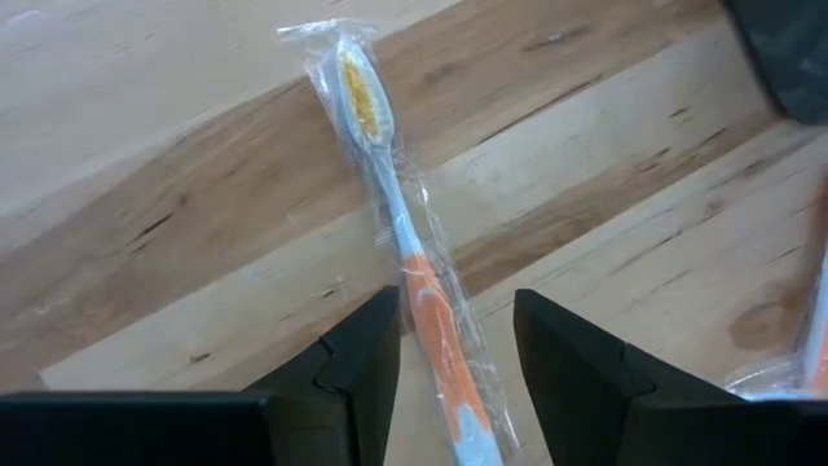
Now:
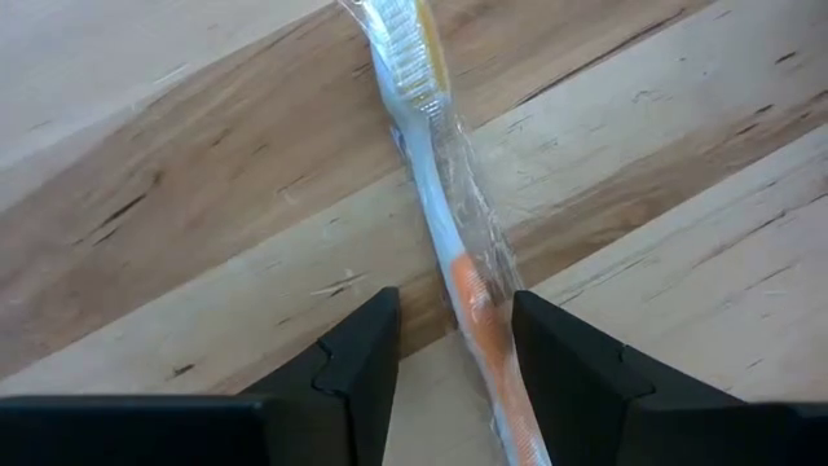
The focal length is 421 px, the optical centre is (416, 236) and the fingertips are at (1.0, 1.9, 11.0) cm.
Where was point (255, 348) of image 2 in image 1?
[263, 339]
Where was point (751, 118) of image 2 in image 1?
[653, 158]
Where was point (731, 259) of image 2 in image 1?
[639, 267]
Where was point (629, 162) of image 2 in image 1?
[561, 191]
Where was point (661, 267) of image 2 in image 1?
[586, 274]
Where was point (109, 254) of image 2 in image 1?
[141, 262]
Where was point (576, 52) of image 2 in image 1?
[519, 105]
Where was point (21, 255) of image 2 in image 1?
[66, 264]
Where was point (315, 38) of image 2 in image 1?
[313, 90]
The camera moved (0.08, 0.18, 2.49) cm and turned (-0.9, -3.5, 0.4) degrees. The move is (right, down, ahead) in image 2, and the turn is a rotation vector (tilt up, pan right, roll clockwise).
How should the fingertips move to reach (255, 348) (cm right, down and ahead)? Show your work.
Match in image 1: (263, 339)
Lens distortion: small
Corrected for the turn = (263, 339) rotated by (0.9, 3.5, -0.4) degrees = (293, 331)
Shift in x = 293 - 255 = 38 px
Pixels from centre = 293 - 416 = -123 px
Depth = (focal length * move right - pixels from centre * move ahead) / shift = (421 * 0.08 - (-123) * 2.49) / 38 = (33.68 - (-306.27)) / 38 = 339.95 / 38 = 8.9 cm
Right of the camera = (x - centre x) * depth / focal length = (255 - 416) * 8.9 / 421 = -3.4 cm
Down from the camera = (y - centre y) * depth / focal length = (348 - 236) * 8.9 / 421 = 2.4 cm
Offset = (right, down, depth) - fingertips = (-3.4, 2.4, 8.9) - (1.0, 1.9, 11.0) = (-4.4, 0.5, -2.1) cm
Would closing now pinch that exact spot? maybe
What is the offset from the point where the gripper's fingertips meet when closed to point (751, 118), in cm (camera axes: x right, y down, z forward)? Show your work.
Match in image 1: (653, 158)
Lens distortion: small
Corrected for the turn = (653, 158) rotated by (0.9, 3.5, -0.4) degrees = (688, 146)
Shift in x = 688 - 751 = -63 px
Pixels from centre = 688 - 416 = 272 px
Depth = (focal length * move right - pixels from centre * move ahead) / shift = (421 * 0.08 - 272 * 2.49) / (-63) = (33.68 - 677.28) / (-63) = -643.6 / (-63) = 10.2 cm
Right of the camera = (x - centre x) * depth / focal length = (751 - 416) * 10.2 / 421 = 8.1 cm
Down from the camera = (y - centre y) * depth / focal length = (118 - 236) * 10.2 / 421 = -2.9 cm
Offset = (right, down, depth) - fingertips = (8.1, -2.9, 10.2) - (1.0, 1.9, 11.0) = (7.1, -4.8, -0.8) cm
Would closing now pinch that exact spot? no
